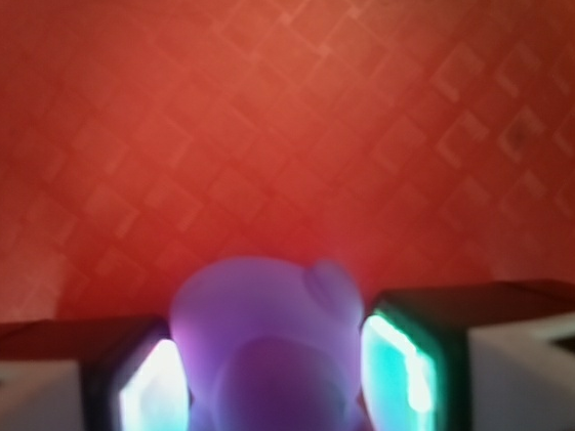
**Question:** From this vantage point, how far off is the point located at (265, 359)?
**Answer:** 56mm, roughly.

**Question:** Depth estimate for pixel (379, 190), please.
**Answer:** Its depth is about 62mm.

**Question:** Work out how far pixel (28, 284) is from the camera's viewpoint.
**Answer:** Around 61mm.

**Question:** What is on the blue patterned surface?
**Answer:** The surface is red; a purple rounded object.

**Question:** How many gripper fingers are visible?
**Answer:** There are two gripper fingers visible.

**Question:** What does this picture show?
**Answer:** A blurry, rounded purple object sits between dark gripper fingers, with a red, woven-looking surface behind it.

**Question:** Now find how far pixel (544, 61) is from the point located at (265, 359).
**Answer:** Somewhere around 74mm.

